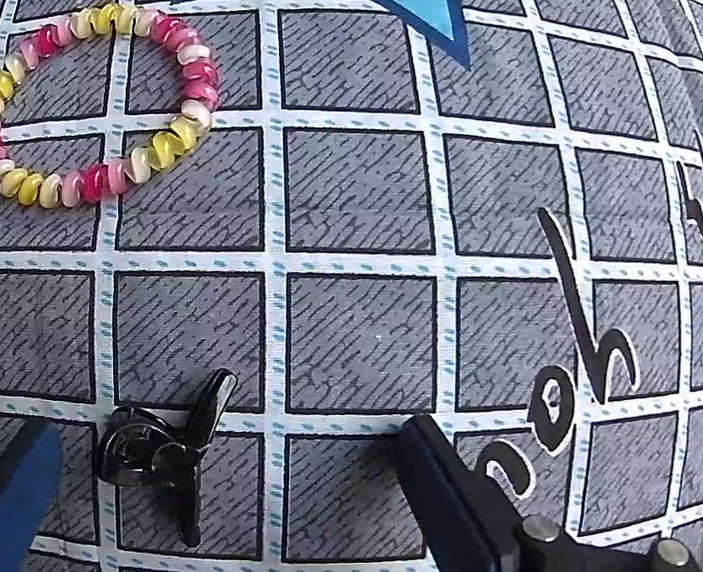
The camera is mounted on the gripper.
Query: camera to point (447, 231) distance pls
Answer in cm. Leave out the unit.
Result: 13.3
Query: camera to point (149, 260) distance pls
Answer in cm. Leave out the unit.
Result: 12.2
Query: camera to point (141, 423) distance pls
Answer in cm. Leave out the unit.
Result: 10.5
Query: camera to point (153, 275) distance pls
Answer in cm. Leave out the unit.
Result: 12.2
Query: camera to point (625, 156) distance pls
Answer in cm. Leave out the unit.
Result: 14.6
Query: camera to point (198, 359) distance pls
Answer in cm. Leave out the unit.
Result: 12.2
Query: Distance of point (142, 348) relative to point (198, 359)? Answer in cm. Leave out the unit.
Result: 1.4
